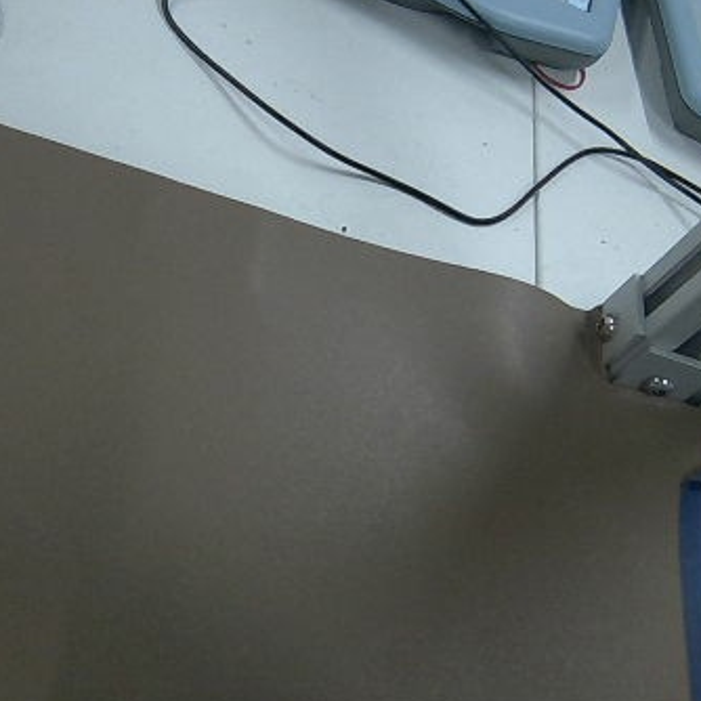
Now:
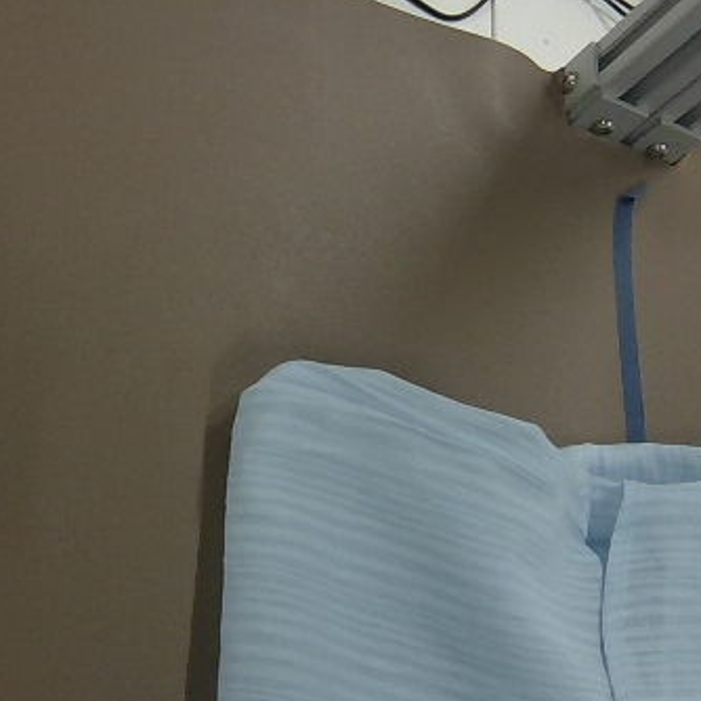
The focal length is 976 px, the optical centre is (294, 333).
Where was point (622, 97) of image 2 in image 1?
[679, 350]
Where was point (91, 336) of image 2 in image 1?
out of view
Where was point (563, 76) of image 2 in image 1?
[600, 318]
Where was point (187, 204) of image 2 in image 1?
[43, 550]
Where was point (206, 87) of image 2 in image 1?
[95, 373]
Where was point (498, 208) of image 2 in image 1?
[509, 512]
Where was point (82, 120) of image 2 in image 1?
out of view
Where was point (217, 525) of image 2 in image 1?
out of view
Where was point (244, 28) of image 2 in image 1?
[159, 288]
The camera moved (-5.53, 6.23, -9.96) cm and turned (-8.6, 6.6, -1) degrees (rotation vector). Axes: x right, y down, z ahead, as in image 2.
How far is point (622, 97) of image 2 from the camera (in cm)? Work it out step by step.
Match in image 1: (679, 350)
Lens distortion: small
Without the rotation = (679, 350) rotated by (8.6, -6.6, 1) degrees = (557, 210)
Shift in y = 210 − 97 = 113 px
Pixels from centre = 210 − 333 = -123 px
Depth = (focal length × move down − pixels from centre × move ahead) ÷ shift = (976 × 6.23 − (-123) × (-9.96)) ÷ 113 = (6080.48 − 1225.08) ÷ 113 = 4855.4 ÷ 113 = 43.0 cm
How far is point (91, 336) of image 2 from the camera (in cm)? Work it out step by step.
Match in image 1: out of view, so can't triangulate
Estimated depth ≈ 30.9 cm
